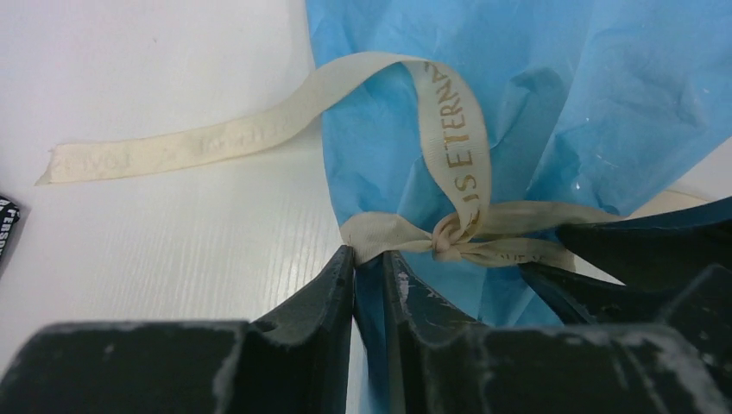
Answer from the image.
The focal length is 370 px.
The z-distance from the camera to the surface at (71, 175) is 246 millimetres.
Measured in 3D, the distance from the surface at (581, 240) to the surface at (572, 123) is 64 millimetres.
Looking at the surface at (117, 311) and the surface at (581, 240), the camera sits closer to the surface at (581, 240).
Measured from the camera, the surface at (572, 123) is 196 millimetres away.
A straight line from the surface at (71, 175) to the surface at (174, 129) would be 75 millimetres long.
